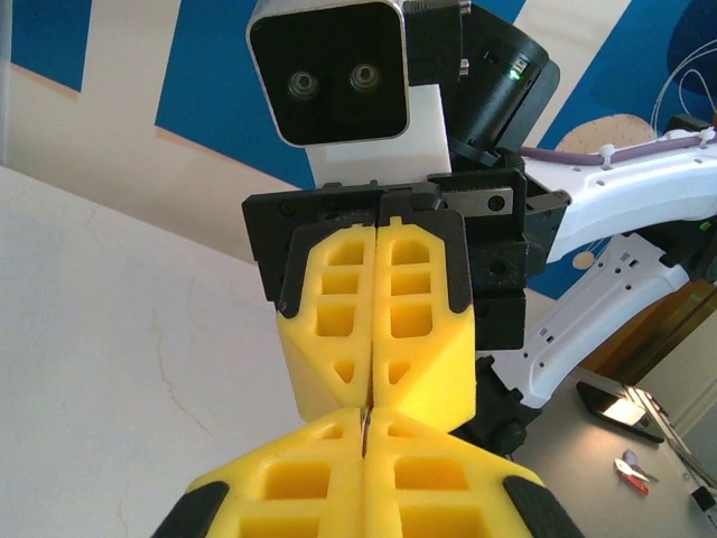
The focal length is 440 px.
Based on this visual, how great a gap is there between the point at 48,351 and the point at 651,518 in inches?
31.42

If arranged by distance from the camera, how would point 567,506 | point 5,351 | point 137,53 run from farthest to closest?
point 137,53 → point 567,506 → point 5,351

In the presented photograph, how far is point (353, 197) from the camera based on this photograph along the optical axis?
0.15 metres

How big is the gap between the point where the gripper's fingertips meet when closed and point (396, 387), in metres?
0.01

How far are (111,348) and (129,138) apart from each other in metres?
0.36

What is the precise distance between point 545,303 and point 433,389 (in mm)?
776

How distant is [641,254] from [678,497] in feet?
1.71

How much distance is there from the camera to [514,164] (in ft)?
0.78

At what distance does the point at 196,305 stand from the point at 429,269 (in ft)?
1.70

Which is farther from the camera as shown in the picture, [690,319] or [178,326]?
[690,319]

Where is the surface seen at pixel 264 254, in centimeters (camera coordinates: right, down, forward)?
(-3.5, -0.5, 16.4)

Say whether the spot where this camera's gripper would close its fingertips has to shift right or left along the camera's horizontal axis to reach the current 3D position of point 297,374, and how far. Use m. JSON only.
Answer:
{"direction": "left", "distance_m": 0.017}

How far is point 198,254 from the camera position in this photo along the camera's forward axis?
26.29 inches

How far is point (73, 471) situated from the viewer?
1.186 ft

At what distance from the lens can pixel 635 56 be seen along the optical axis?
23.68 inches

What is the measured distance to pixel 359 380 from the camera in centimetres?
9.9

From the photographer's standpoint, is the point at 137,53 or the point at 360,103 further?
the point at 137,53

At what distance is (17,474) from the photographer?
0.34m

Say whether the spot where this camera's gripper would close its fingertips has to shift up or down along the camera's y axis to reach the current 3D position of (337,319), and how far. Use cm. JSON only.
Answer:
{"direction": "up", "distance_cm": 2.1}

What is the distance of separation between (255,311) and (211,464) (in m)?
0.24

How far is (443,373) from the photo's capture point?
0.10 meters

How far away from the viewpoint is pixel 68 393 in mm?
411

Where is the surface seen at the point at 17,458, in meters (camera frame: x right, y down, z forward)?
(-0.276, 0.154, 0.352)

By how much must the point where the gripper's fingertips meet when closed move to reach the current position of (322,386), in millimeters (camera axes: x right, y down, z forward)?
(-10, -8, 8)

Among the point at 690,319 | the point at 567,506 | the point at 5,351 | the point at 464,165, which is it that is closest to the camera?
the point at 464,165

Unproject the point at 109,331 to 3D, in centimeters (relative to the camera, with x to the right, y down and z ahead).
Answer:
(-27.9, 7.0, 48.8)

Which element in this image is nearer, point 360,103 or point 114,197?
point 360,103
